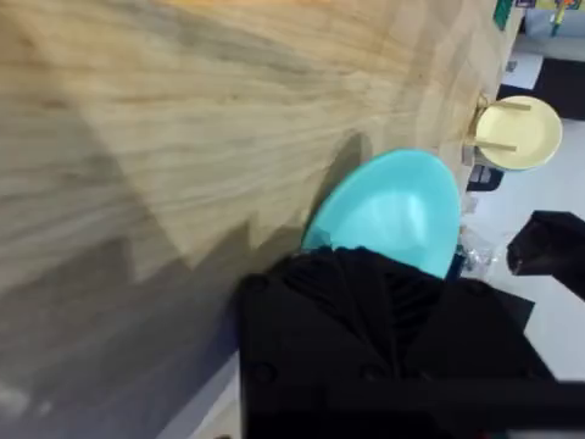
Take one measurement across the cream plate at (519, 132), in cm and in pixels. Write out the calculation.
Physical span ≈ 11.4 cm
Opposite edges: (519, 96), (519, 168)
Apparent span = 168 − 96 = 72 px
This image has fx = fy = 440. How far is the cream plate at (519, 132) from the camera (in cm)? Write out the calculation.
Depth = focal length × physical span / apparent span = 440 × 11.4 / 72 = 69.7 cm
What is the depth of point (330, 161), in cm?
18.2
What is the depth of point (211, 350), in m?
0.154
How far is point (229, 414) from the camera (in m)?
0.189
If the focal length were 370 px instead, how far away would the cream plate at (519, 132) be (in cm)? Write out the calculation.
Depth = focal length × physical span / apparent span = 370 × 11.4 / 72 = 58.6 cm
